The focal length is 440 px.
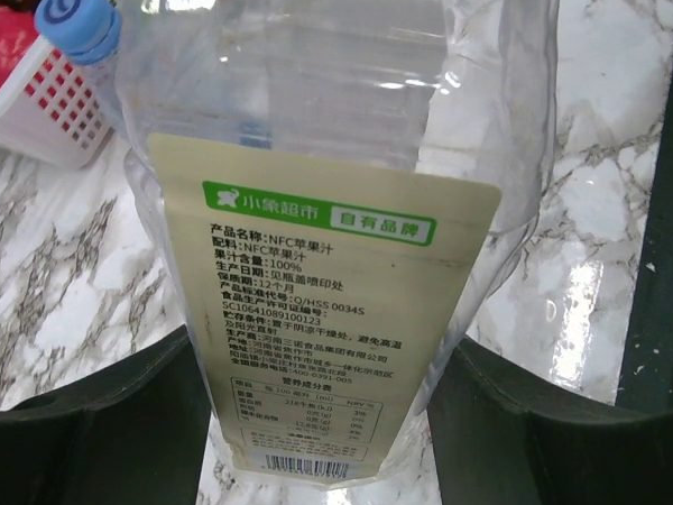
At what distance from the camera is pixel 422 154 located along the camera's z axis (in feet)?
0.21

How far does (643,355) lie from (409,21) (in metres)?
0.26

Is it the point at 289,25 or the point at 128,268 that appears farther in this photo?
the point at 128,268

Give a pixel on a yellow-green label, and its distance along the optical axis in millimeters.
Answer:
(338,304), 83 millimeters

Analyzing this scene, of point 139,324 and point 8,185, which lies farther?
point 8,185

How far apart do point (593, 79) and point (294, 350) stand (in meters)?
0.33

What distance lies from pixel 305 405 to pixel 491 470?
0.05m

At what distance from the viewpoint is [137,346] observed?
306 millimetres

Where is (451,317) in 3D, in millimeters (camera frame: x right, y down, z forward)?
(22, 12, 83)

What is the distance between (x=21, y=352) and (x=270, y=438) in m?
0.29

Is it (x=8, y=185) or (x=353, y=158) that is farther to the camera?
(x=8, y=185)

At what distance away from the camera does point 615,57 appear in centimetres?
31.7

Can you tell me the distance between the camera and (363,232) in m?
0.07

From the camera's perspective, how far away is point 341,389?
0.337ft

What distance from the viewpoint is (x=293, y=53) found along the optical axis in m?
0.06

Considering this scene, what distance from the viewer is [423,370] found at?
0.10m

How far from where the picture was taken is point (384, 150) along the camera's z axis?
6.3 centimetres

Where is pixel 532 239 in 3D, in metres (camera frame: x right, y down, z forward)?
(0.126, -0.008, 0.280)
